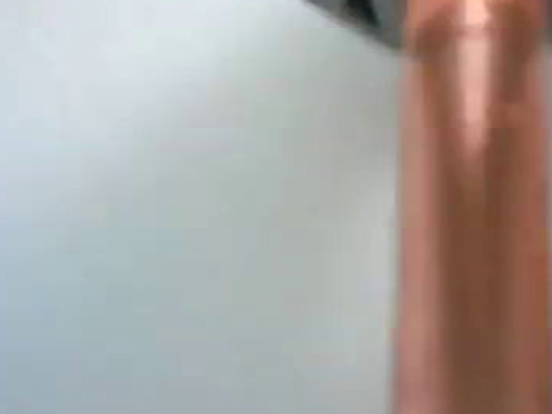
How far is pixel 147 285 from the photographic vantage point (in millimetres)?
158

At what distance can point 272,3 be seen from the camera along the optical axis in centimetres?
12.5

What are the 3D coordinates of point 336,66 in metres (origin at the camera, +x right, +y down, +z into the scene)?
(0.011, -0.026, 0.130)

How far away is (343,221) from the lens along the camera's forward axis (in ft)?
0.481

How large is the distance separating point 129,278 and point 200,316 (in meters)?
0.018

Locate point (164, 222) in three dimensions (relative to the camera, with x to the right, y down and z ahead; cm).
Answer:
(-2.3, 0.3, 14.9)

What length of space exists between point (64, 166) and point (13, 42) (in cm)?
2.6

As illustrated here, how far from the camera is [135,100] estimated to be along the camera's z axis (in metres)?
0.136

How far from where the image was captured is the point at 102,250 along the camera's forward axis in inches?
6.06

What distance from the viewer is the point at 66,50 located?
0.432ft

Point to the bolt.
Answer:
[469, 271]

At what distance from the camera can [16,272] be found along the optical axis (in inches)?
6.22

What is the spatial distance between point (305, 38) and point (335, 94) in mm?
12

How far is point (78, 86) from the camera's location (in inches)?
5.32
